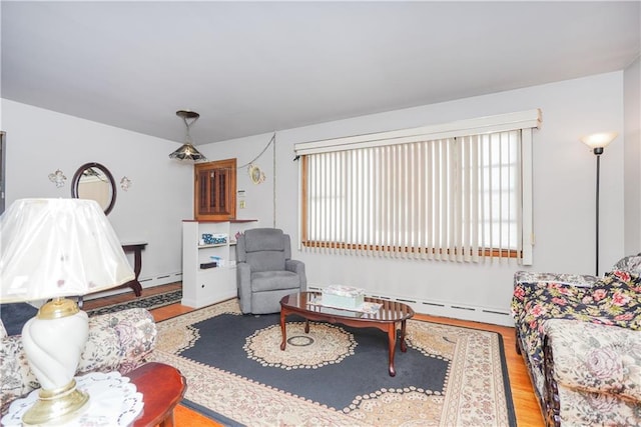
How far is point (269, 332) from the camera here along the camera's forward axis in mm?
2982

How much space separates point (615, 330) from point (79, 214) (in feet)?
7.18

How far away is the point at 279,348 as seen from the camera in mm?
2615

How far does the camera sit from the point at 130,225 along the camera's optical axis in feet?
15.3

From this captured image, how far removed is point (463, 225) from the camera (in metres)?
3.34

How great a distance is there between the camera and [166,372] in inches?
48.6

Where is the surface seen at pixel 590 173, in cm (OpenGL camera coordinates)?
(255, 38, -286)

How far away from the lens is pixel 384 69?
2.72 meters

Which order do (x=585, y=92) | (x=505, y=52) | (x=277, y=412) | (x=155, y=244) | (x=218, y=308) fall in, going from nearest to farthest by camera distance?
(x=277, y=412) → (x=505, y=52) → (x=585, y=92) → (x=218, y=308) → (x=155, y=244)

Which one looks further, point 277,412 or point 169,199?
point 169,199

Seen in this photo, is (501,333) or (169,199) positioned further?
(169,199)

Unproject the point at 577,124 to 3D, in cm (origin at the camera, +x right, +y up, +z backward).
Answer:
(247, 86, -291)

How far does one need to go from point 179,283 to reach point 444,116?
480 cm

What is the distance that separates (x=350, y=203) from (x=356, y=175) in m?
0.38

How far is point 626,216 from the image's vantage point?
271 cm

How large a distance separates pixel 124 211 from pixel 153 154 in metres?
1.05

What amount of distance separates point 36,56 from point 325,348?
3412mm

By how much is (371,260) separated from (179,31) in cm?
309

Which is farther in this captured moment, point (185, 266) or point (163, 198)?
point (163, 198)

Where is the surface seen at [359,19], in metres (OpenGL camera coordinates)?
(0.26, 1.30, -2.03)

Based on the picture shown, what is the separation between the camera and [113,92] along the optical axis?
10.5 ft

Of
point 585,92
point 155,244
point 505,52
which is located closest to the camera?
point 505,52

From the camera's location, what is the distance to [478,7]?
191cm
